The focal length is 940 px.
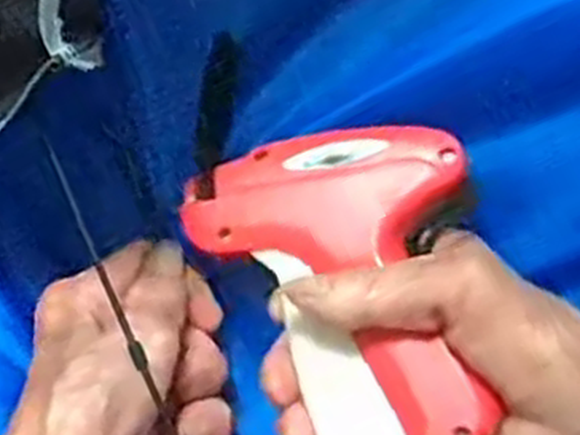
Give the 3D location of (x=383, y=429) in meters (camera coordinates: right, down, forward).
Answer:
(0.029, 0.067, 0.305)

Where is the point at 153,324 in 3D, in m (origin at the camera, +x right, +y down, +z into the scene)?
(-0.046, 0.036, 0.312)

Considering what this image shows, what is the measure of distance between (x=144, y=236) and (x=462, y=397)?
131 mm

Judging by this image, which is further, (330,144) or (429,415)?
(330,144)

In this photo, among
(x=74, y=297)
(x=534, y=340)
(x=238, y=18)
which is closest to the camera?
(x=534, y=340)

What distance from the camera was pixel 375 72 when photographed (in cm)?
38.3

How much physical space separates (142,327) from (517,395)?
11.9 cm

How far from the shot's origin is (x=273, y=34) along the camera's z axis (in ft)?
1.22

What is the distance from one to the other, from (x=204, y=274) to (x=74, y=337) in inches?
2.61

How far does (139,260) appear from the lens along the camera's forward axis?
0.35 metres

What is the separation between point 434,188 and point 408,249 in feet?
0.07

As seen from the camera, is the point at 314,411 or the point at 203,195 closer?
the point at 314,411

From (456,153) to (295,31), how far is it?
89 mm

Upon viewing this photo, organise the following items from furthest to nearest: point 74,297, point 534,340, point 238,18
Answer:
point 238,18
point 74,297
point 534,340

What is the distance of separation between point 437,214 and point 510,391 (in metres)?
0.07

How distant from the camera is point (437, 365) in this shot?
0.30m

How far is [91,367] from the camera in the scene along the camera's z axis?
11.48 inches

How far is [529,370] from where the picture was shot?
289 millimetres

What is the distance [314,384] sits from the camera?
315 mm

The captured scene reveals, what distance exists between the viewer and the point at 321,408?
31.2 cm

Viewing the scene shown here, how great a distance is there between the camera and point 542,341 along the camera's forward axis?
28.8cm

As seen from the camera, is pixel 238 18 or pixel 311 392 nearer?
pixel 311 392

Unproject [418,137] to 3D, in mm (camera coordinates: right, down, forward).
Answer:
(43, -27, 328)
